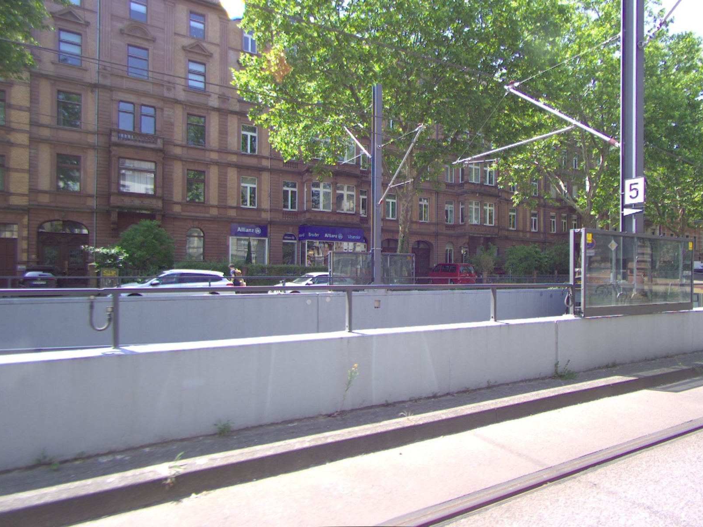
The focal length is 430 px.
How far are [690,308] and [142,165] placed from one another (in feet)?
93.4

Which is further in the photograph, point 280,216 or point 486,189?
point 486,189

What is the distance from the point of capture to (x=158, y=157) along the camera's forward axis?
2789 cm

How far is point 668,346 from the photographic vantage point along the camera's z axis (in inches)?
272

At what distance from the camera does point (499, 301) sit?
52.8 feet

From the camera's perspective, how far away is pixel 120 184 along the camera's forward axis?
108 ft

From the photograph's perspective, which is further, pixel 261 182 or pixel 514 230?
pixel 514 230

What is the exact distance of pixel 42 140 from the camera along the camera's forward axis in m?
26.3

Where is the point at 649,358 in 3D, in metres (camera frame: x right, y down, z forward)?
(4.63, 1.42, 6.47)

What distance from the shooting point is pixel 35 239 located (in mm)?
26331

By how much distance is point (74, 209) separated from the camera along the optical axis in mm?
26893

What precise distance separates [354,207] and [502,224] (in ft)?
59.5

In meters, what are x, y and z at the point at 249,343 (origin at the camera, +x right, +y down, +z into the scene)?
(-2.71, 2.06, 11.70)

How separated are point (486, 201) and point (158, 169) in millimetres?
28786

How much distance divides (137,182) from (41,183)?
5036 millimetres

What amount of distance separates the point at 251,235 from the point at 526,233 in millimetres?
29557

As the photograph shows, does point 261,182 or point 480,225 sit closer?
point 261,182

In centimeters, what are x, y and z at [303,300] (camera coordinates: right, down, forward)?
(-136, 100, 1242)

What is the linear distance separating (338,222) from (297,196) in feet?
11.9

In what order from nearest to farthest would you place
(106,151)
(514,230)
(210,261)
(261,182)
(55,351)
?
(55,351) < (210,261) < (106,151) < (261,182) < (514,230)

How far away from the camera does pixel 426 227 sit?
3935 cm

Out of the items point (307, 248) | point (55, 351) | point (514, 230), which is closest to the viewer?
point (55, 351)

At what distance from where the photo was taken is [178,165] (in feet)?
97.3
